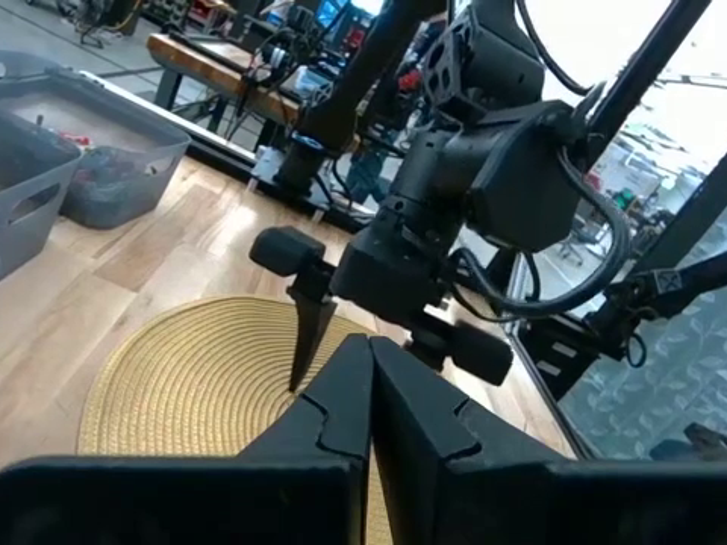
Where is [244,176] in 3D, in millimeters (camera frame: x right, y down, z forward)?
(-181, -146, 734)

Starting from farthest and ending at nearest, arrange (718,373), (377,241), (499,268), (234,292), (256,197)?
(718,373)
(499,268)
(256,197)
(234,292)
(377,241)

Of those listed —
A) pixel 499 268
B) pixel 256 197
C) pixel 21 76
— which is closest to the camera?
pixel 21 76

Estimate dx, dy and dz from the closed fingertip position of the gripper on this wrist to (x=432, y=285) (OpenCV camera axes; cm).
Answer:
(3.9, -1.2, 19.6)

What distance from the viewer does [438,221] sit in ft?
1.057

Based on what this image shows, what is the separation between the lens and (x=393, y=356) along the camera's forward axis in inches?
3.58

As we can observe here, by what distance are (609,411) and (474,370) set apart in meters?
2.583

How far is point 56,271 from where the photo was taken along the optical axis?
354mm

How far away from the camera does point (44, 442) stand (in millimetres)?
238

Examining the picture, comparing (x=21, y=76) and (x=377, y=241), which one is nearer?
(x=377, y=241)

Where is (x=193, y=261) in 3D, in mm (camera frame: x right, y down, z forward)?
(-166, -11, 465)

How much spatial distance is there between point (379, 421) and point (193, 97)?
2523 mm

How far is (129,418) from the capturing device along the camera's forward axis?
0.277 metres

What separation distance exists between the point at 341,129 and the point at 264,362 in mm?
412

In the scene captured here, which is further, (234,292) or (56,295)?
(234,292)

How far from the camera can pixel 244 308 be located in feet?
1.444

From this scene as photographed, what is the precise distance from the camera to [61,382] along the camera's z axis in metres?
0.275

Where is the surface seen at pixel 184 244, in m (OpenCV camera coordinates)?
(-0.182, -0.029, 0.486)

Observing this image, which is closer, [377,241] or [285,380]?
[377,241]

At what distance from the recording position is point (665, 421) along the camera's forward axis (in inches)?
85.08

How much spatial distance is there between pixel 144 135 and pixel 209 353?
0.339 m

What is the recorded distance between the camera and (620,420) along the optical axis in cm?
243.8

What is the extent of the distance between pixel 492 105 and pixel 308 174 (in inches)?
17.84

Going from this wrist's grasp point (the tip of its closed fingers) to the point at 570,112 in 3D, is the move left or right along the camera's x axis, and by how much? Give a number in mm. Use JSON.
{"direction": "right", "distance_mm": 105}

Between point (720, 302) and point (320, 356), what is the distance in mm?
2288

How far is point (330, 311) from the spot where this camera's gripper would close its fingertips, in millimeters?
246

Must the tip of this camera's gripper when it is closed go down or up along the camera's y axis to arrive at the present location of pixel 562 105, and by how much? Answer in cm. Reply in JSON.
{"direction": "up", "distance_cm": 10.9}
